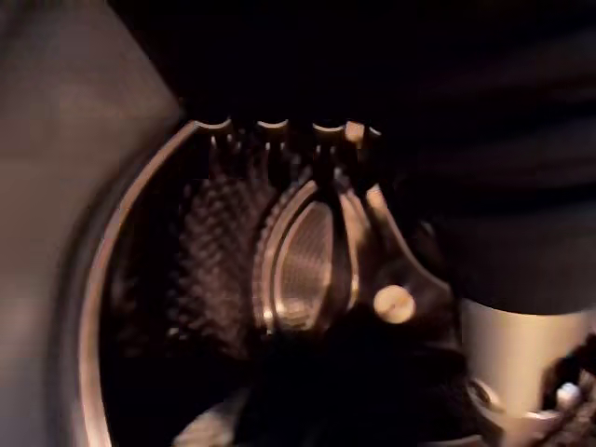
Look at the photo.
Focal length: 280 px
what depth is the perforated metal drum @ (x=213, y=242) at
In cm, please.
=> About 13.1 centimeters.
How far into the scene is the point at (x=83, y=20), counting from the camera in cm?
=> That's 8.8 centimeters.
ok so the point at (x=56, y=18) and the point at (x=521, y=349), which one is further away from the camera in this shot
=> The point at (x=56, y=18) is farther.
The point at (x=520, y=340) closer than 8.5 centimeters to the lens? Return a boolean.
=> true
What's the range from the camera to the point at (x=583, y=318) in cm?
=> Roughly 6.1 centimeters.
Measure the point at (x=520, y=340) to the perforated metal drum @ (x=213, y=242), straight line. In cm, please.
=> It's about 11.4 centimeters.
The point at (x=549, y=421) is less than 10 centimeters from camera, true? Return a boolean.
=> true
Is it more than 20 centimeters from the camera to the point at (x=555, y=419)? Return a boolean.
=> false
